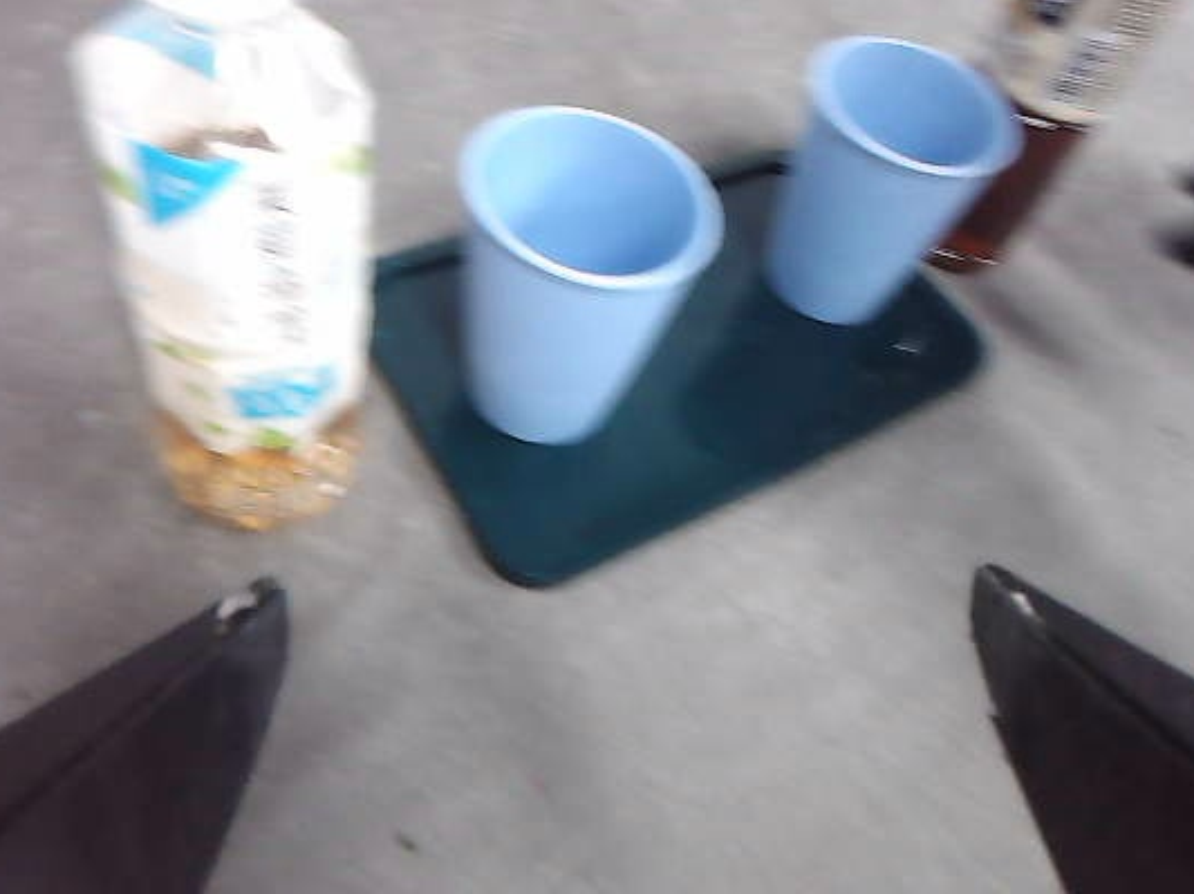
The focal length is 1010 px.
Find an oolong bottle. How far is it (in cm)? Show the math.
Location: (238, 200)
Opposite edges: (108, 222), (370, 161)
Size in the image = √((370 - 108)² + (222 - 161)²) = 269 px
Real size ≈ 6.4 cm
Depth = focal length × real size / size in the image = 1010 × 6.4 / 269 = 24.0 cm
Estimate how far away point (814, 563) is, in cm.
39.9
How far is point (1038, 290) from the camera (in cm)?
53.8
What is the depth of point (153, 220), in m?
0.239
